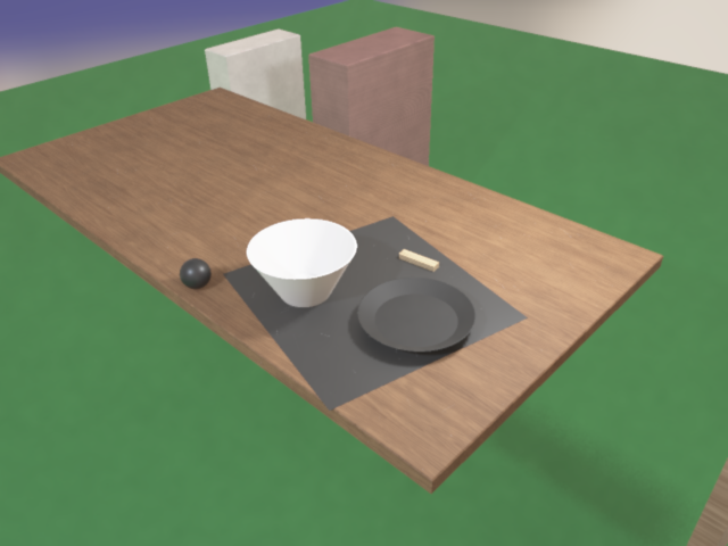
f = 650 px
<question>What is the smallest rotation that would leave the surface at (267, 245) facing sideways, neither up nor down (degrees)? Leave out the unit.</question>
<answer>27</answer>
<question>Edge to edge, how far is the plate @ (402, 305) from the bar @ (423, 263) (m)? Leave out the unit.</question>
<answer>0.06</answer>
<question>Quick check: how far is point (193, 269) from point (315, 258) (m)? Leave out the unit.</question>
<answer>0.22</answer>
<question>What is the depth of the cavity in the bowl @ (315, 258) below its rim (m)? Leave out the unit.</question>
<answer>0.09</answer>
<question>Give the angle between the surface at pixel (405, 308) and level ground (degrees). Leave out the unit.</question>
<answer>0</answer>
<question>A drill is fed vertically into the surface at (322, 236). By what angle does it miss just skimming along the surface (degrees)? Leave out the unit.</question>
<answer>27</answer>
